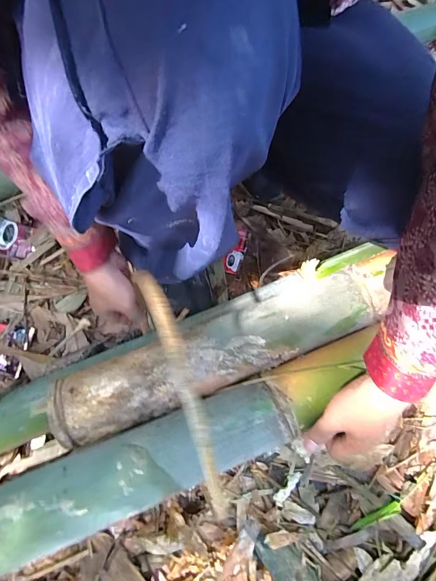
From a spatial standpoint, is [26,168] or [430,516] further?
[430,516]

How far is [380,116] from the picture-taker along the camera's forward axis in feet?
1.14

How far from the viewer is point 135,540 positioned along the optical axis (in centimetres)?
54.8

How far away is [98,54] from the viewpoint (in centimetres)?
16.1

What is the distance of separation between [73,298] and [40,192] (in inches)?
10.46

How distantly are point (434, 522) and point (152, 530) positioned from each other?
45.7 cm

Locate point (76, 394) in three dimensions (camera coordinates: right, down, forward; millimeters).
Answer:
(-173, 128, 427)

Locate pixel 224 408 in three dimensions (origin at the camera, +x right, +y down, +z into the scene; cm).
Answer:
(0.9, 14.6, 41.4)

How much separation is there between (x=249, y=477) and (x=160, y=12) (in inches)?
23.78

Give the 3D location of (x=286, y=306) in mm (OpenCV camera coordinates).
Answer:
(94, 21, 454)

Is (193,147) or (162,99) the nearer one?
(162,99)

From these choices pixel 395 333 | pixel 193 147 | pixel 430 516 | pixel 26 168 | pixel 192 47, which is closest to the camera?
pixel 192 47

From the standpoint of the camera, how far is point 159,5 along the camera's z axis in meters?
0.15

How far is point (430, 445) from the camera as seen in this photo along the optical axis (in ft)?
1.85

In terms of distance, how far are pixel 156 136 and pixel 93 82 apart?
1.41 inches

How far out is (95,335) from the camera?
0.62 meters

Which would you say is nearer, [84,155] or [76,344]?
[84,155]

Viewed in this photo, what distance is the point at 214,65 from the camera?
161 millimetres

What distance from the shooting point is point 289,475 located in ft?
1.84

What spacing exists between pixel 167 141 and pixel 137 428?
14.08 inches

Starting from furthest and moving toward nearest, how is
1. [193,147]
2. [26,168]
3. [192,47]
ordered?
[26,168], [193,147], [192,47]

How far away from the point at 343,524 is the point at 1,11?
2.421 feet

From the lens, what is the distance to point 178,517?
532 mm
